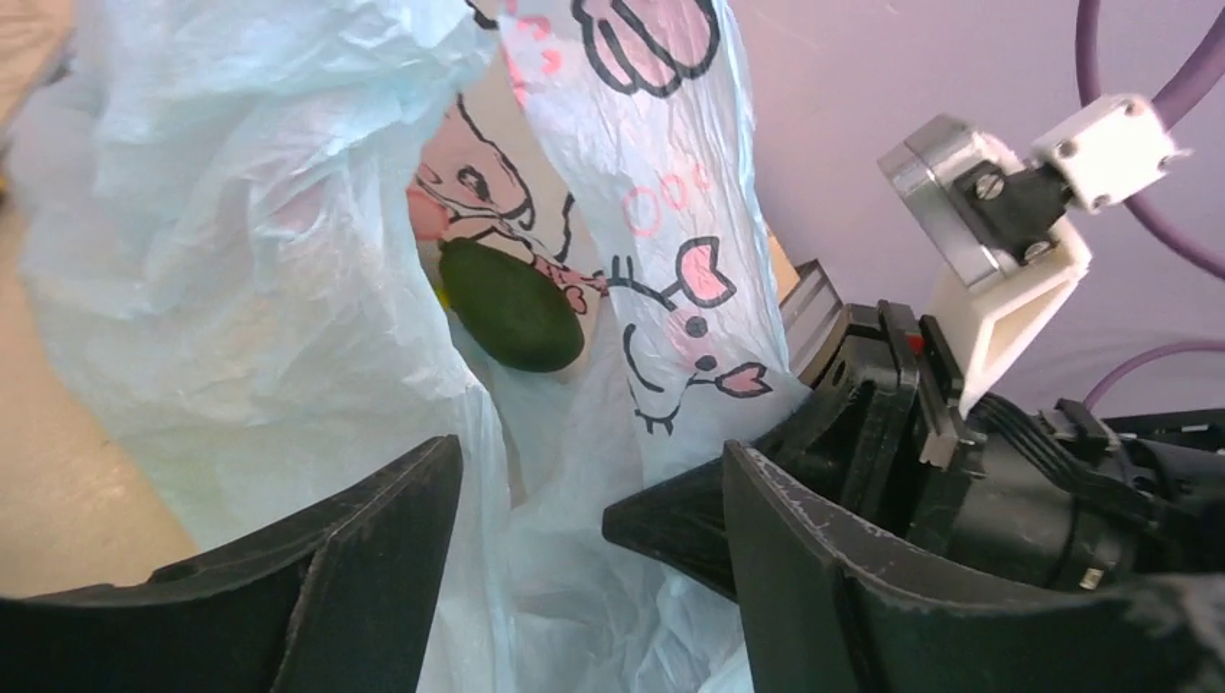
How far into the scene is the dark green avocado, counting from the camera? -> 35.5cm
How long would the dark green avocado be if I held it up to a ruler? -> 10.1cm
Set the gripper width for the dark green avocado: how wide is it? -> 5.4cm
